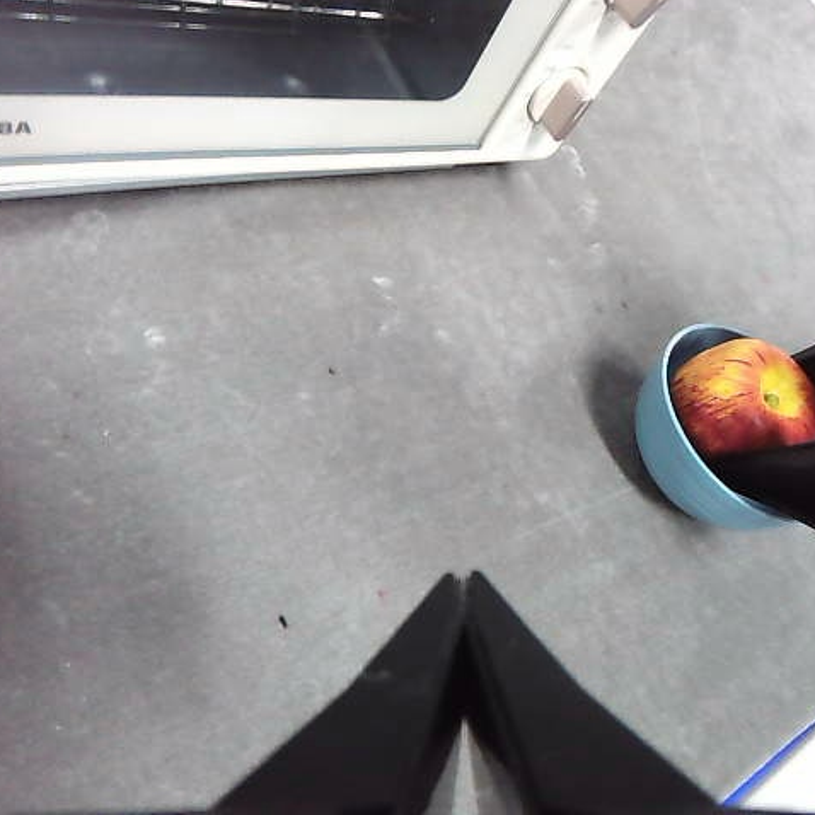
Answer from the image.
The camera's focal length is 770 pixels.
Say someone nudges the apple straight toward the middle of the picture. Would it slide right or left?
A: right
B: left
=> B: left
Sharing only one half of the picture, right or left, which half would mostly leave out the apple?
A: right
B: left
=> B: left
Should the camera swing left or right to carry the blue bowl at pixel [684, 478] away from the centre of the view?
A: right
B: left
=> B: left
